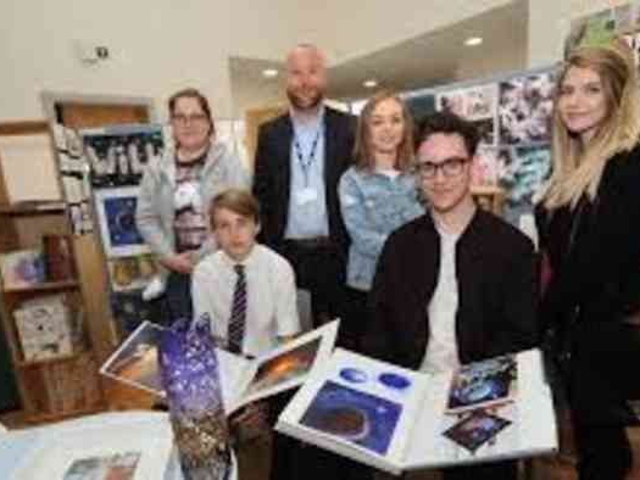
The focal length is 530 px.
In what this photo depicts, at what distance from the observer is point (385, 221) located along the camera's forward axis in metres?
1.85

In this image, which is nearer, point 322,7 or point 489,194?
point 489,194

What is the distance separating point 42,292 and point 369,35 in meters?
3.99

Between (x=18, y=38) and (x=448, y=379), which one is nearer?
(x=448, y=379)

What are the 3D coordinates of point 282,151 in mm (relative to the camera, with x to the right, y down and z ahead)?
(-153, -359, 2166)

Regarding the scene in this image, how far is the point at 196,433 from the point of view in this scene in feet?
2.58

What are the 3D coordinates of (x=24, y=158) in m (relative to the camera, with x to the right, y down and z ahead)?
(-2.04, -0.56, 3.71)

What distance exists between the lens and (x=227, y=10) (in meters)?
5.02

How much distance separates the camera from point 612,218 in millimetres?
1203

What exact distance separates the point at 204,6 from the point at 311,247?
143 inches

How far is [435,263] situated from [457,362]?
240 millimetres

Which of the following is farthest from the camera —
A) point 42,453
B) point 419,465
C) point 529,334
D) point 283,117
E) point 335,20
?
point 335,20

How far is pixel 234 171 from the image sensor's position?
2209 mm

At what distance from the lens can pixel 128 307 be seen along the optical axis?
3.12 m

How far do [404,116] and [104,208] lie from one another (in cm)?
189

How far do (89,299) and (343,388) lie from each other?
239cm

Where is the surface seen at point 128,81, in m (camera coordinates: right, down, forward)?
(-1.57, -1.30, 4.38)

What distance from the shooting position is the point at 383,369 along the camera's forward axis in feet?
3.47

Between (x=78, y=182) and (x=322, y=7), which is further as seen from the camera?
(x=322, y=7)

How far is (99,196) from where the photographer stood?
298 cm

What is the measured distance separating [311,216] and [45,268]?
5.43 ft

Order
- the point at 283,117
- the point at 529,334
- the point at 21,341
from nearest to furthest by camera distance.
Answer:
1. the point at 529,334
2. the point at 283,117
3. the point at 21,341

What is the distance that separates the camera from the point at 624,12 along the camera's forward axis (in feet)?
6.22
